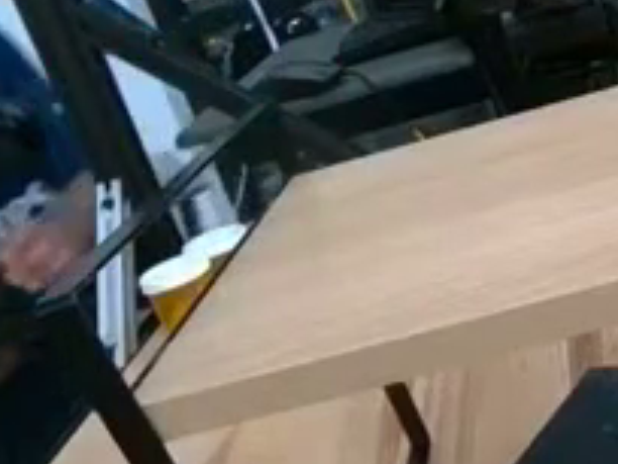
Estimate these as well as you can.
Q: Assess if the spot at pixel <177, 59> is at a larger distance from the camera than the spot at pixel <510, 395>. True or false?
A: true
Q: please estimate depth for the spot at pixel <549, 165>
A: 33.1 cm
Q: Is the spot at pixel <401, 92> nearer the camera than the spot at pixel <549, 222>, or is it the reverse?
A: the spot at pixel <549, 222>
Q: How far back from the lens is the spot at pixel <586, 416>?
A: 8.7 cm
